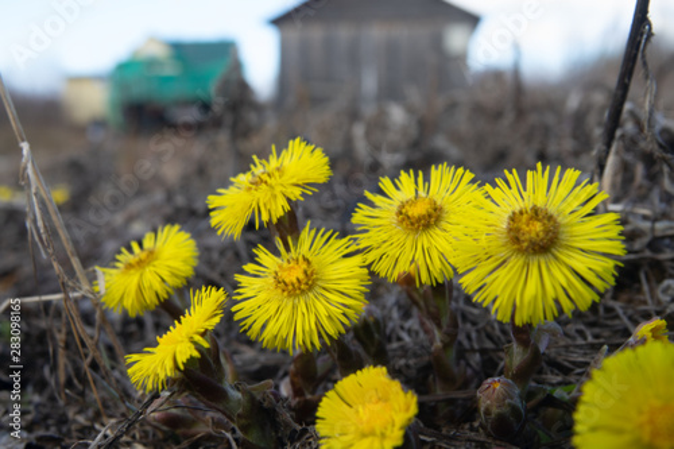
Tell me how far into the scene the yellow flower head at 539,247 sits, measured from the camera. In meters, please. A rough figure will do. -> 0.09 meters
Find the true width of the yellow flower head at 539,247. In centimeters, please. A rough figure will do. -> 3 centimeters
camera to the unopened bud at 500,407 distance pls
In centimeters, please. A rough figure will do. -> 9 centimeters
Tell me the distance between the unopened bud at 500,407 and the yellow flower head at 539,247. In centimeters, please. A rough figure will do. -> 3 centimeters
